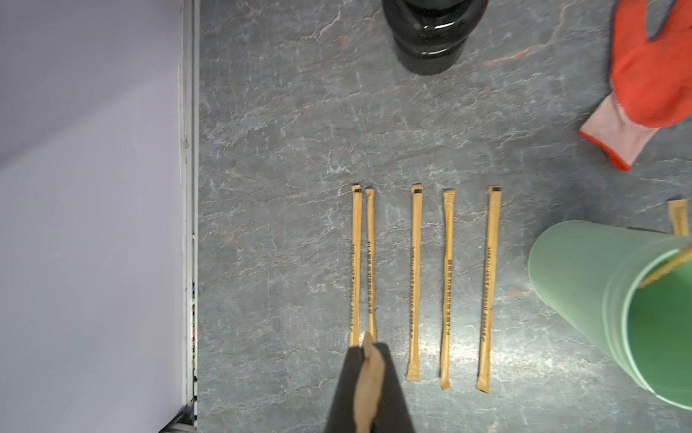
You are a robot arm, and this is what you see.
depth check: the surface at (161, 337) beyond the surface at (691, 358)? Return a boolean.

True

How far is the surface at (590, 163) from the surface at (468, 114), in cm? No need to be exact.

15cm.

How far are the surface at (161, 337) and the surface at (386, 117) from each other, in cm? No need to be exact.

46cm.

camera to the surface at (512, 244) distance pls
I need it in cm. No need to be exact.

34cm.

